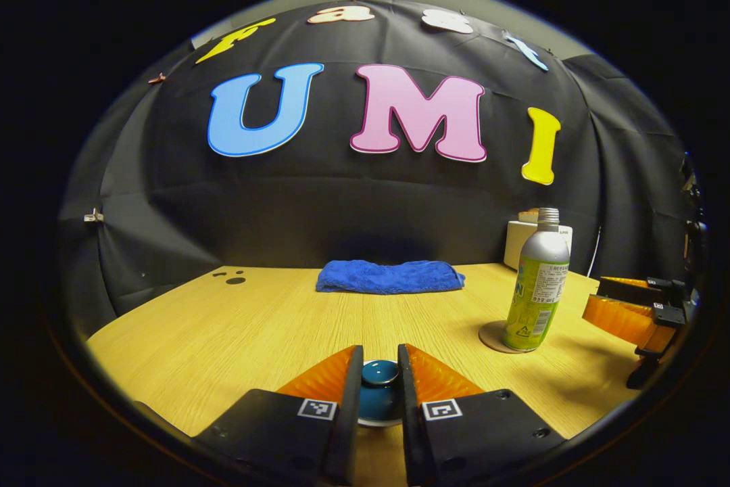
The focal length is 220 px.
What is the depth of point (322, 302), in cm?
38.7
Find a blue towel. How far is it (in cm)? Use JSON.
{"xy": [422, 276], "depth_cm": 50.0}
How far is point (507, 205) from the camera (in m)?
0.559
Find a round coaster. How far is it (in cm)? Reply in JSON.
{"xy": [491, 330], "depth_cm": 25.7}
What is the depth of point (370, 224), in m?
0.550
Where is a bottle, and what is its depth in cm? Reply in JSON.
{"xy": [542, 269], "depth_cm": 17.5}
